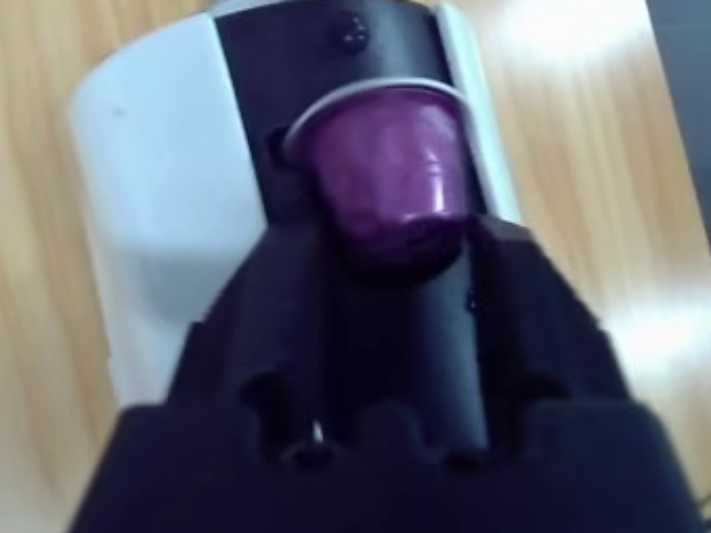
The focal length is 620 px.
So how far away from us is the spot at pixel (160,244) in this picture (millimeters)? 124
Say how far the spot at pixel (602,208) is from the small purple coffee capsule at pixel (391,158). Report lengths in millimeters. 352
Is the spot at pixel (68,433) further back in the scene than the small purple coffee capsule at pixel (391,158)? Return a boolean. true
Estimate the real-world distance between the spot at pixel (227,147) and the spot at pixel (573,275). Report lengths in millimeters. 340
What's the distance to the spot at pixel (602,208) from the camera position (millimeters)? 425
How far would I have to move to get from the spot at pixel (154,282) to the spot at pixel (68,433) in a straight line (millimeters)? 205
